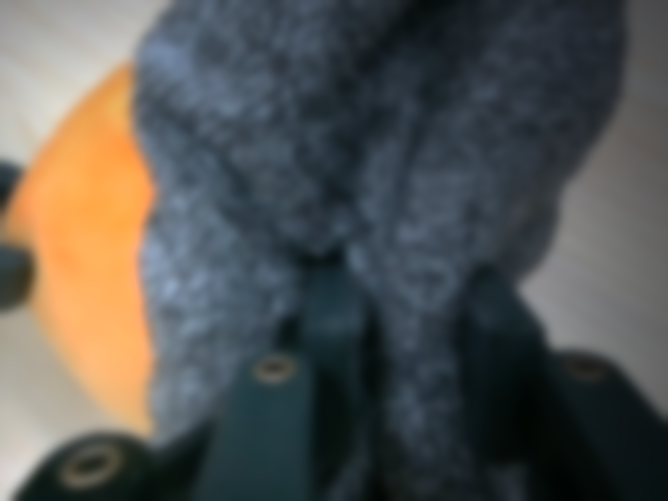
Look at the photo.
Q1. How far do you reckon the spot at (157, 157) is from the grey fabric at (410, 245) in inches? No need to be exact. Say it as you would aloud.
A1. two inches

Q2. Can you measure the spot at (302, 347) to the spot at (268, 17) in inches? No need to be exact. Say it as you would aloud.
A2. two inches

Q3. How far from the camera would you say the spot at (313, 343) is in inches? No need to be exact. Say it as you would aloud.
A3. three inches

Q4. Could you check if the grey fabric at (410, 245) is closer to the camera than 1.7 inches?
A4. no

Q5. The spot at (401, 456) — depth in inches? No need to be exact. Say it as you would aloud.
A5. three inches

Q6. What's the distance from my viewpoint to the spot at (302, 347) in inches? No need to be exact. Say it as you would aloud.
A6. three inches

